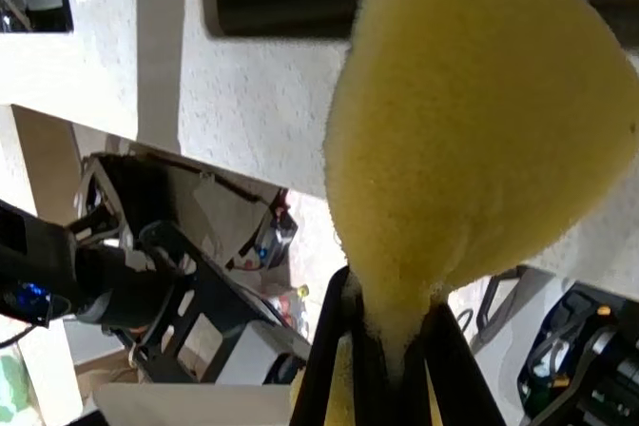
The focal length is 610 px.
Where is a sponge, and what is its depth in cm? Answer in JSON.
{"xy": [493, 110], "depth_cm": 9.5}
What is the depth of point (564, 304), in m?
1.003
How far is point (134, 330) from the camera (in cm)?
64.2
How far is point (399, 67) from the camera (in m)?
0.094
